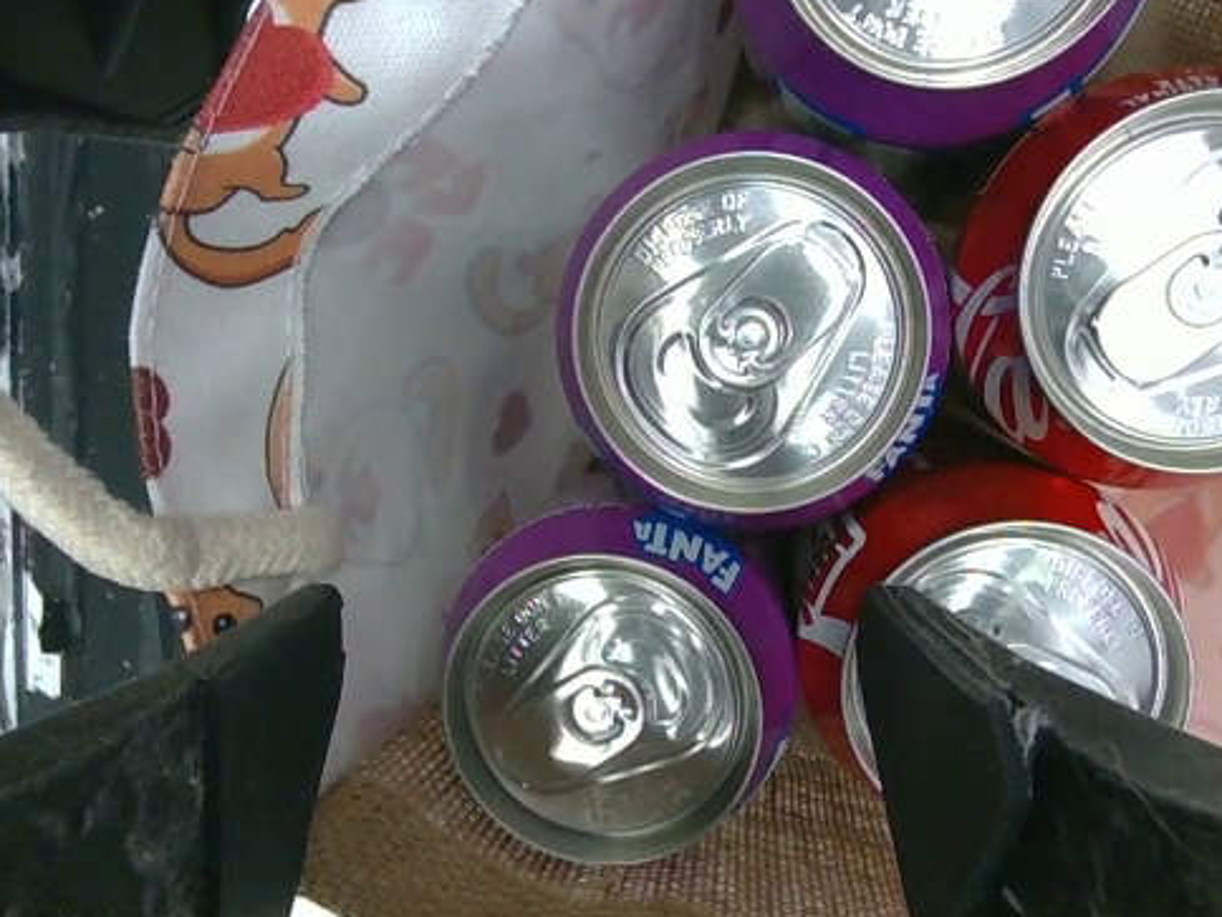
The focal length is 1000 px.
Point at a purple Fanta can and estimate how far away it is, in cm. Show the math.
Position in the image: (619, 680)
Opposite edges: (621, 506), (621, 862)
Size in pixels = 862 - 506 = 356 px
True size ≈ 5.9 cm
Distance = focal length · true size / size in pixels = 1000 · 5.9 / 356 = 16.6 cm
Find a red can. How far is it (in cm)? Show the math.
Position in the image: (1185, 263)
Opposite edges: (1167, 74), (1198, 479)
Size in pixels = √((1198 - 1167)² + (479 - 74)²) = 406 px
True size ≈ 5.8 cm
Distance = focal length · true size / size in pixels = 1000 · 5.8 / 406 = 14.3 cm
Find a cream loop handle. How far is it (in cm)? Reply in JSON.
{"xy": [142, 551], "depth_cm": 12.7}
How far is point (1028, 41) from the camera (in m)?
0.138
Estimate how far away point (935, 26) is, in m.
0.138
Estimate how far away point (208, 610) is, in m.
0.134
